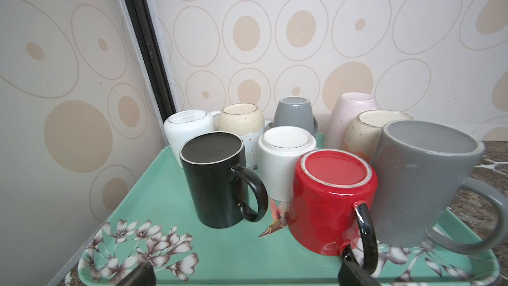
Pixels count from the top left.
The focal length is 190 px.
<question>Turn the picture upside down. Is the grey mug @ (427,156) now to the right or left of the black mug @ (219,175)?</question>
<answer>Left</answer>
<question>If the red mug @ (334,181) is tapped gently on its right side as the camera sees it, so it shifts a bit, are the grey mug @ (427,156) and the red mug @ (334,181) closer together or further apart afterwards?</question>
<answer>Further apart</answer>
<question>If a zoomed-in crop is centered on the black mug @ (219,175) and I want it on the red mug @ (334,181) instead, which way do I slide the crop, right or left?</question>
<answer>Right</answer>
